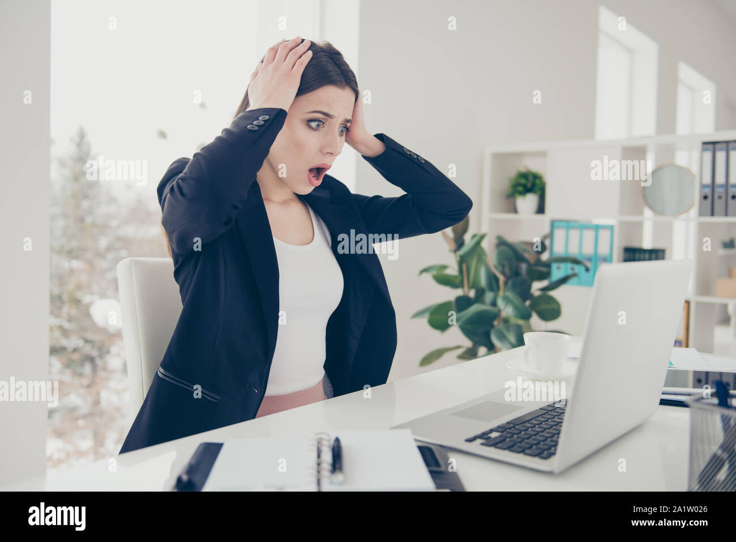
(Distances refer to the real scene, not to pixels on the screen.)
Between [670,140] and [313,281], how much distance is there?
2052 mm

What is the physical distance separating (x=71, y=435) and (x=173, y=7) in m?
1.62

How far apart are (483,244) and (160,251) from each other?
1728 millimetres

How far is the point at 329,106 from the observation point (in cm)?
139

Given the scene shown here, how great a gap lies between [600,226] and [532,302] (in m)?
0.72

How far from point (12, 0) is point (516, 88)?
106 inches

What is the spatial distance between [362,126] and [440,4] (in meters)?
1.72

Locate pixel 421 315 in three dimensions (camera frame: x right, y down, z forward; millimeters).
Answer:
(226, 189, 2533)

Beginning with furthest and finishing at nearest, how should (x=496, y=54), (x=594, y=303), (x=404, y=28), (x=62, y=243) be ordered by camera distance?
(x=496, y=54) → (x=404, y=28) → (x=62, y=243) → (x=594, y=303)

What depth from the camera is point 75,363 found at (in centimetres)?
220

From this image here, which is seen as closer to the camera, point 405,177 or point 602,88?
point 405,177

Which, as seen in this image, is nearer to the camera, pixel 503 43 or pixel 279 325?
pixel 279 325

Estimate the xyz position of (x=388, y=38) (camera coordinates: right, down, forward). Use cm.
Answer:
(9, -102, 262)

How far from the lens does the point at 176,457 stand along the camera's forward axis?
0.72 meters

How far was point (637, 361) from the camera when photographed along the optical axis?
2.55ft

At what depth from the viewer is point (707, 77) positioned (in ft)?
20.1

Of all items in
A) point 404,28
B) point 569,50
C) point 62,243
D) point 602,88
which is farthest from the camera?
point 602,88

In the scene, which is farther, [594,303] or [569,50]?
[569,50]

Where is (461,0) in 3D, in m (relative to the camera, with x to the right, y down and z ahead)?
(0.48, -1.37, 3.04)

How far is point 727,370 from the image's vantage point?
3.89 feet

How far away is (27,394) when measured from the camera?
164 centimetres

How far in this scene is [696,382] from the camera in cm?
111

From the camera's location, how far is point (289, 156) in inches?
54.5
